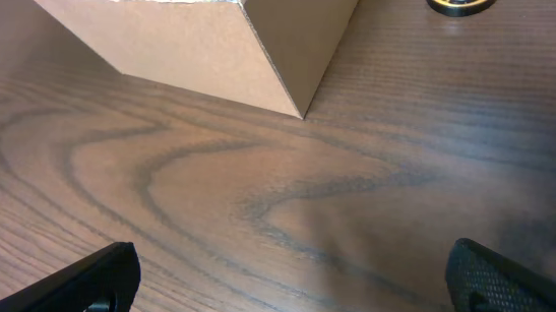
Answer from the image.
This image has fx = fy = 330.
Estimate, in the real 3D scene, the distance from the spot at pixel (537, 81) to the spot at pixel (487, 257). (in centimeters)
Best guess: 15 cm.

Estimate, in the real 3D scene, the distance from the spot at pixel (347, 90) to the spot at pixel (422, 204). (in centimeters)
Best guess: 9 cm.

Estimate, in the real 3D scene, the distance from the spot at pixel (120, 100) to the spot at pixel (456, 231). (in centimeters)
Best guess: 28 cm.

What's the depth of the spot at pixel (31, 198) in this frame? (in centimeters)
It's about 28 cm away.

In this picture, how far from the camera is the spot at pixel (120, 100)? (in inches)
11 in, roughly.

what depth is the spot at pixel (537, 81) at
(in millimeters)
It's 178 mm away.

